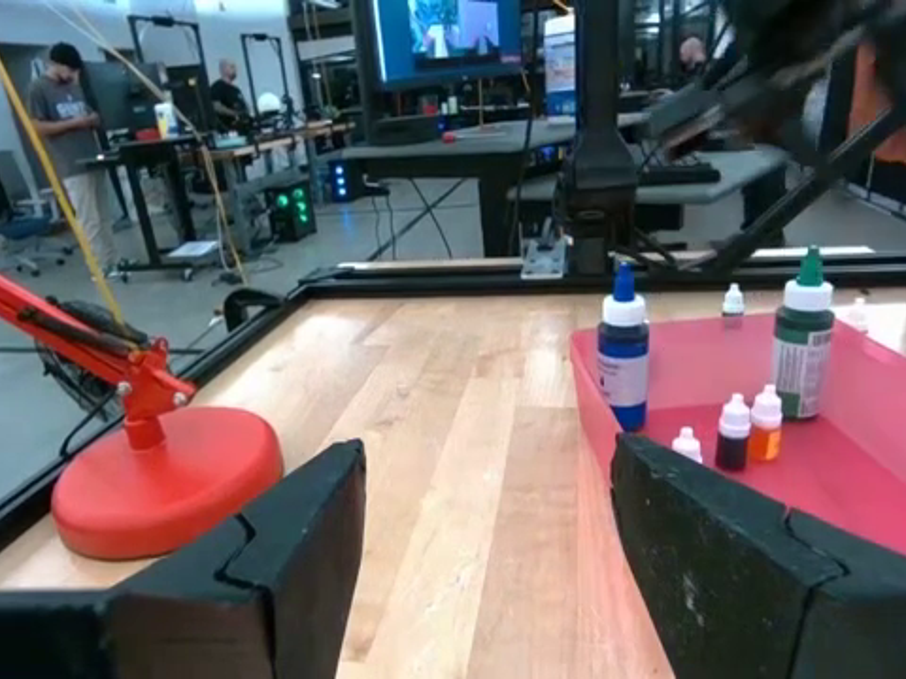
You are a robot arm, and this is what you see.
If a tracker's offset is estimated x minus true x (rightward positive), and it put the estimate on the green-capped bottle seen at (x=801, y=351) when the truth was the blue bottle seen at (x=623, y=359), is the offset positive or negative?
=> positive
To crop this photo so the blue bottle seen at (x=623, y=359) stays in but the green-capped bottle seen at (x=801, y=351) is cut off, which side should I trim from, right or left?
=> right
